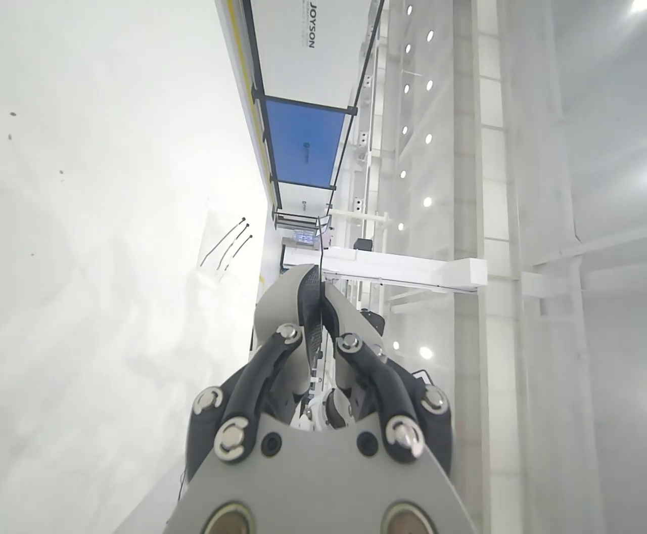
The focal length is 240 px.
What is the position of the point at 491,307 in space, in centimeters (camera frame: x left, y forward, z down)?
(-215.5, 281.8, 31.2)

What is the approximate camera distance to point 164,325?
26.5cm

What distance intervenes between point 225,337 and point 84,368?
326 mm

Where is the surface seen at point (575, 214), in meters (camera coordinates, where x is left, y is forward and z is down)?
(-2.661, 2.268, -0.708)

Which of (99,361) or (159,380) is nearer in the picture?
(99,361)

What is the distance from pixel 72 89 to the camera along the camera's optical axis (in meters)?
0.130

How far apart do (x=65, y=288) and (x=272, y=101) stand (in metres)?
2.578

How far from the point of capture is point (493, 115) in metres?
3.180

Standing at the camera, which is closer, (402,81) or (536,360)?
(536,360)

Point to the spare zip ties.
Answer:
(231, 244)

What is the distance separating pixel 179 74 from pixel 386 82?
630.5 centimetres

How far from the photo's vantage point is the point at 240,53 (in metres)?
1.673

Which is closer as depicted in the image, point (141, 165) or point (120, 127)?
point (120, 127)

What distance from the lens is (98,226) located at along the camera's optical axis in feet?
0.536

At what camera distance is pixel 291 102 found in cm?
208.0

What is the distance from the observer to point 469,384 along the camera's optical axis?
3.050 meters

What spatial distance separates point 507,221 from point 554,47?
78.99 inches

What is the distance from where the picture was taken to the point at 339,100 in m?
2.013

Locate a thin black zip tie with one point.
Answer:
(321, 256)
